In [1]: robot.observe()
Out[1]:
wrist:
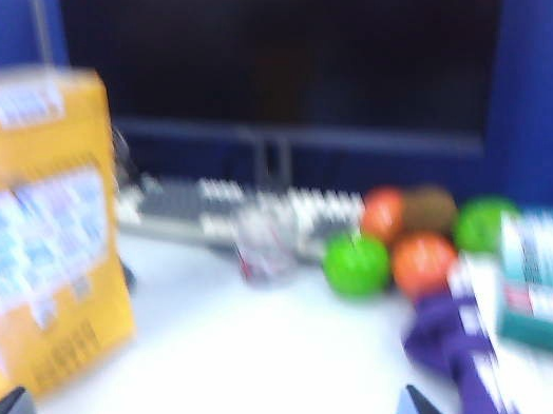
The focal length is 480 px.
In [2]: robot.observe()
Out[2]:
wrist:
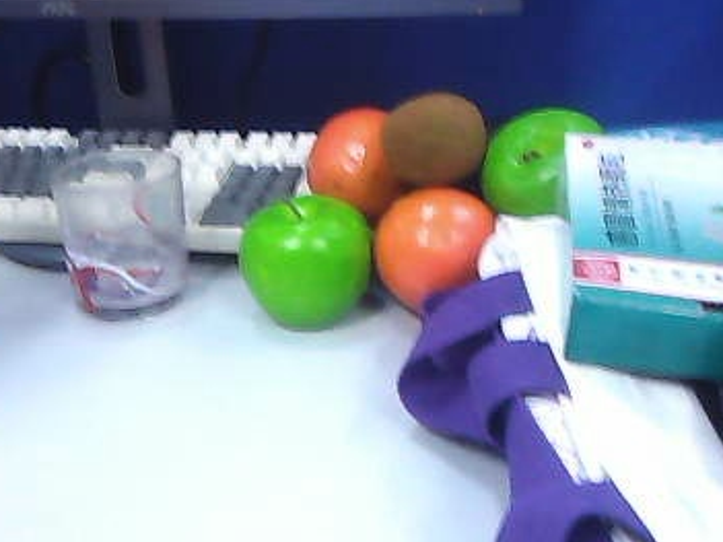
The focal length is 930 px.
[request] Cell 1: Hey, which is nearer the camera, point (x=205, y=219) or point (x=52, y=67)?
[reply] Point (x=205, y=219).
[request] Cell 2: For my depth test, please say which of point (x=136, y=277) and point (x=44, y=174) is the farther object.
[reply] Point (x=44, y=174).
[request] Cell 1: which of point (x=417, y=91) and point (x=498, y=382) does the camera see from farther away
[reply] Point (x=417, y=91).
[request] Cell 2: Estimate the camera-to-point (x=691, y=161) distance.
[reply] 18.9in.
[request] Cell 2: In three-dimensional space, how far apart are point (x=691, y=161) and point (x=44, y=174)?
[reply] 18.2in.
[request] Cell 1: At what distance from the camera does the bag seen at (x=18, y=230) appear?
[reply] 14.6in.
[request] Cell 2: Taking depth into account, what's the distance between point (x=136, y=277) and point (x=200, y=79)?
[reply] 10.1in.
